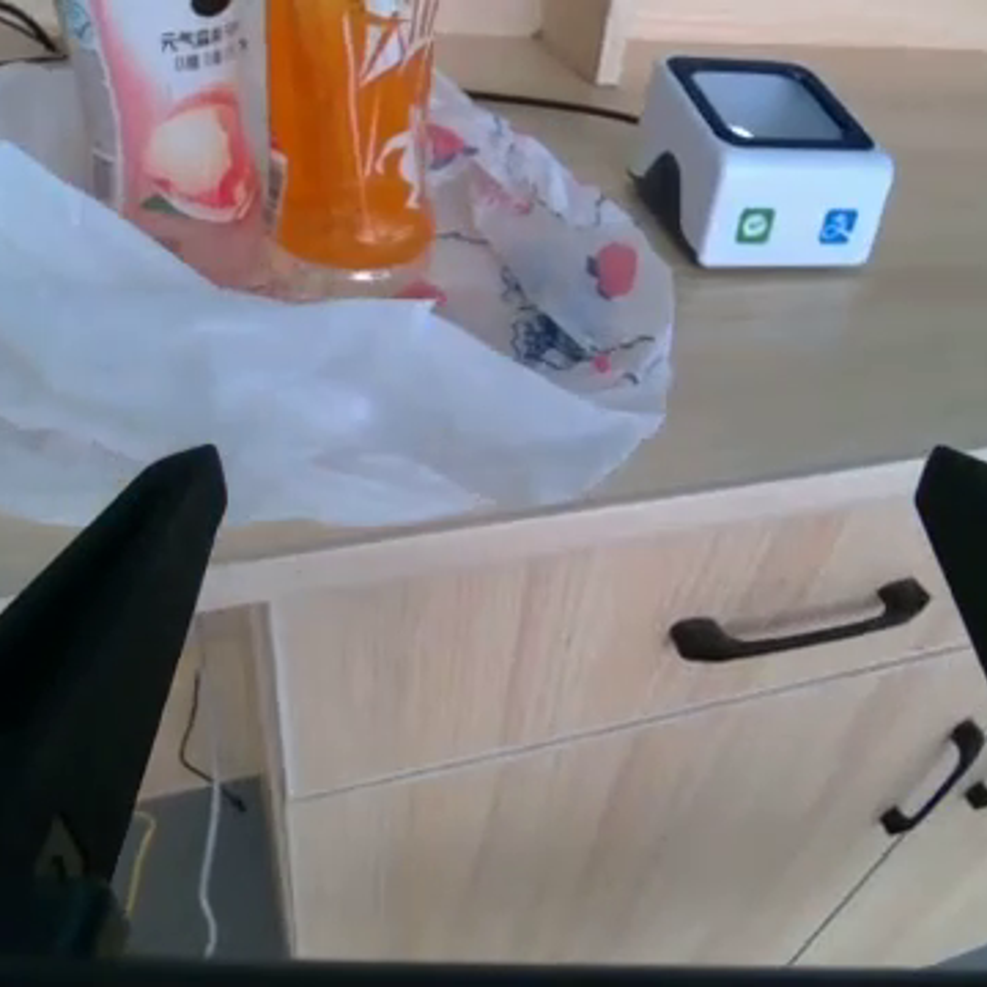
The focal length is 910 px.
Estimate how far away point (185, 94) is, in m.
0.31
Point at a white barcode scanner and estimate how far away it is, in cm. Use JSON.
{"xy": [760, 168], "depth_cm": 41.1}
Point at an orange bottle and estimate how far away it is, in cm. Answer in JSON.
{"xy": [352, 45], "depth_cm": 31.1}
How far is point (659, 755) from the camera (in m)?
0.46
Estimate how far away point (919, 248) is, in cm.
49.1
